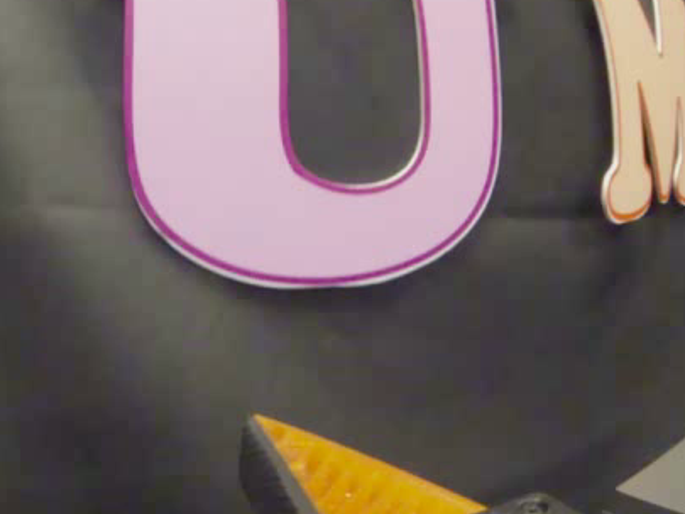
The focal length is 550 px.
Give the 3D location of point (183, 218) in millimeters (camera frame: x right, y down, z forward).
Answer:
(-96, -26, 327)

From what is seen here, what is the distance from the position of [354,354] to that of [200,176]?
177 mm

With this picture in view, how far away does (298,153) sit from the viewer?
0.356 meters

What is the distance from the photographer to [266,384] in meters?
0.364

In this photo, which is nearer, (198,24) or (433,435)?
(198,24)

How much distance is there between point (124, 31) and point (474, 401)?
41.7 cm

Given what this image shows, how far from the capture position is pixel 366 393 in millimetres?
400

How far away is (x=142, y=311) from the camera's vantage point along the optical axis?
1.062 feet

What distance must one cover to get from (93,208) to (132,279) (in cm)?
5.6

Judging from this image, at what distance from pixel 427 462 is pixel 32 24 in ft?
1.569

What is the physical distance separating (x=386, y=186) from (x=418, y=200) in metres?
0.029

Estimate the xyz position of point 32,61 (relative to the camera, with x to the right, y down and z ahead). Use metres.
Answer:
(-0.182, -0.139, 0.279)

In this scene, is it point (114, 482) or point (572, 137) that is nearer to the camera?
point (114, 482)

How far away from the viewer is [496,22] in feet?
1.388

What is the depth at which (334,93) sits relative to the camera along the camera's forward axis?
0.364 m

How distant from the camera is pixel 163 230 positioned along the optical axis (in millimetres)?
322

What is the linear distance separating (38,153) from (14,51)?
3.09 inches

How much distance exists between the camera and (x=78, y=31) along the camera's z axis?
0.950ft

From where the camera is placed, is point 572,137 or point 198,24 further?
point 572,137

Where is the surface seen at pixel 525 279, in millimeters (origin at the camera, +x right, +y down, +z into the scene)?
(159, 25, 457)

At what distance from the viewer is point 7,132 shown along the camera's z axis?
27.7 centimetres
